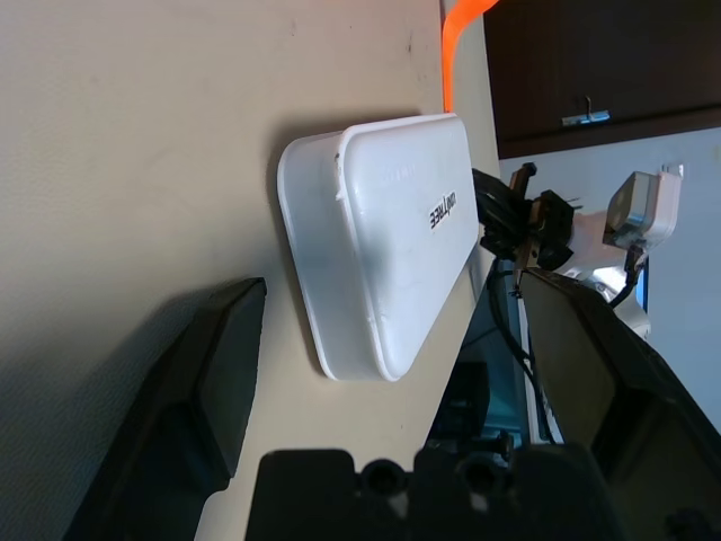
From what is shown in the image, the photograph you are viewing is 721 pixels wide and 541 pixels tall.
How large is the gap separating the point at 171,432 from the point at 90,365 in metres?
0.02

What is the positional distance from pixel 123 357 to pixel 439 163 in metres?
0.17

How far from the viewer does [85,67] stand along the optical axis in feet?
0.28

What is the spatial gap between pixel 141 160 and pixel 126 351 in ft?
0.13

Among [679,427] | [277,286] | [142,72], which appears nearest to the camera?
[679,427]

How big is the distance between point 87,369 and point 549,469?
3.21 inches

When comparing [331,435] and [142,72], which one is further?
[331,435]

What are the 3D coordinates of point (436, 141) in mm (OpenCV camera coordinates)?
(36, -63, 216)

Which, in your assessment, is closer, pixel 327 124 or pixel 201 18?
pixel 201 18

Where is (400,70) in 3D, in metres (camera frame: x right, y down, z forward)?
(0.024, -0.123, 0.272)

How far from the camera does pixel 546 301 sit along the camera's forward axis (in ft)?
0.35

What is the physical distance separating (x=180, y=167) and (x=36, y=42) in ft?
0.12

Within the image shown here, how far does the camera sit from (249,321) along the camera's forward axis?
0.11 metres

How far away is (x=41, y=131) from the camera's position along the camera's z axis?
7.7 cm

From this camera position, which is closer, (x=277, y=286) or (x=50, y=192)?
(x=50, y=192)

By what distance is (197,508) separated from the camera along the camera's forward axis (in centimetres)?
8.3

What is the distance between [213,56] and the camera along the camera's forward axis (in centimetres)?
11.7

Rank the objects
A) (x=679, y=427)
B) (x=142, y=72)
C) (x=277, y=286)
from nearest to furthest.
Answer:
1. (x=679, y=427)
2. (x=142, y=72)
3. (x=277, y=286)

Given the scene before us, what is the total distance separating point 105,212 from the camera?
0.09 meters

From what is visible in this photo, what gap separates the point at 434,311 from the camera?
0.663ft

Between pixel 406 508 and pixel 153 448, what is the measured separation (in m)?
0.04

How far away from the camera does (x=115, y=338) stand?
0.293ft

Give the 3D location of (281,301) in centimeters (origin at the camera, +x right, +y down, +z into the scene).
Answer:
(-2.6, 1.0, 14.6)
